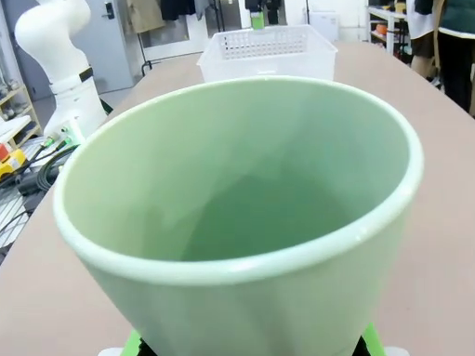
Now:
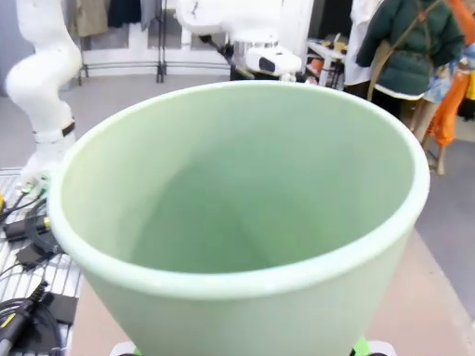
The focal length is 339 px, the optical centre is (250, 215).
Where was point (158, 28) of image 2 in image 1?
[215, 17]
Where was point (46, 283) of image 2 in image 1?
hidden
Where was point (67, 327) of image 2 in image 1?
hidden
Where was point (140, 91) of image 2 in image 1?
hidden
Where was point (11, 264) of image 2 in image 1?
[18, 214]
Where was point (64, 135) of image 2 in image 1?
[82, 80]
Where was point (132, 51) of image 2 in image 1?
[193, 42]
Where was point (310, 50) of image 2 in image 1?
[372, 16]
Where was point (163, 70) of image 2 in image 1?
hidden
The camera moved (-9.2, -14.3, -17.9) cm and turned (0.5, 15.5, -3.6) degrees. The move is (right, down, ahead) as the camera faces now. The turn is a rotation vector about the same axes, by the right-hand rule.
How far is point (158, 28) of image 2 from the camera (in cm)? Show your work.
Match in image 1: (215, 17)
Lens distortion: too large to triangulate
Depth ≈ 335.3 cm
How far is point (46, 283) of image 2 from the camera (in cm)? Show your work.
Match in image 1: hidden, so can't triangulate
Depth ≈ 57.6 cm
